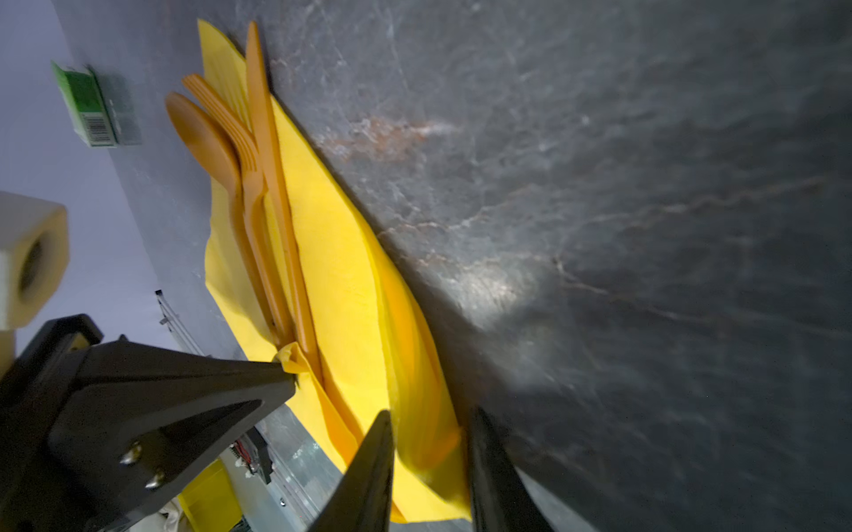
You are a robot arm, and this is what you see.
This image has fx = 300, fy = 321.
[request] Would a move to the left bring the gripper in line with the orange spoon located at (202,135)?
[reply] Yes
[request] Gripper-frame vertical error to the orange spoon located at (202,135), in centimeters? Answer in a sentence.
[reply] That's 7.2 centimetres up, gripper frame.
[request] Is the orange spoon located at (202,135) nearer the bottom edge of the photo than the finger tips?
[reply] No.
